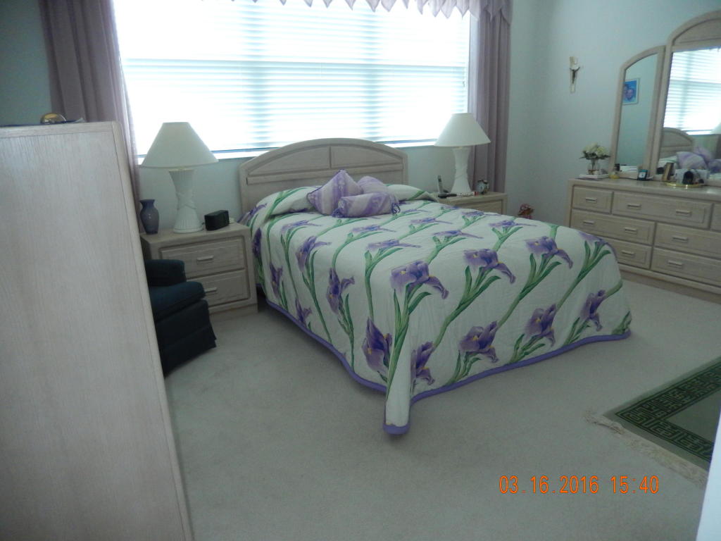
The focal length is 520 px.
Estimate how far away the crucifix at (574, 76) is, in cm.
514.4
